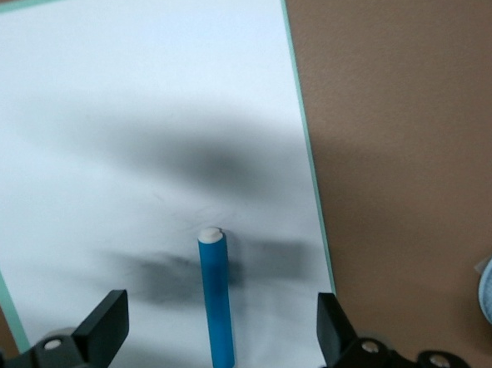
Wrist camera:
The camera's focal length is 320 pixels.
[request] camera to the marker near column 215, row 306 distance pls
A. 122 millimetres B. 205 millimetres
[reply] B
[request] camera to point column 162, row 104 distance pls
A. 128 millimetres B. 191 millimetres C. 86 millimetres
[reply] B
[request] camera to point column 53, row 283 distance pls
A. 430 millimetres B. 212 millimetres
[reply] B
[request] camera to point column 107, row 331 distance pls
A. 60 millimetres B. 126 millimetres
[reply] B
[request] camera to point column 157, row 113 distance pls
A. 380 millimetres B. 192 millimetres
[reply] B
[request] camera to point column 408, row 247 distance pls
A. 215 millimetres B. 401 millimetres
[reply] A
